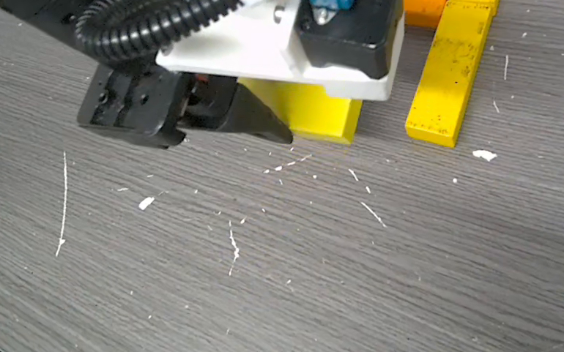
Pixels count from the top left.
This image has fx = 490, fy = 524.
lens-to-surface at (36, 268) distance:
38.5 cm
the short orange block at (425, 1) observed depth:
29.9 cm
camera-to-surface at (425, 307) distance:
25.9 cm
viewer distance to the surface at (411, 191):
28.0 cm
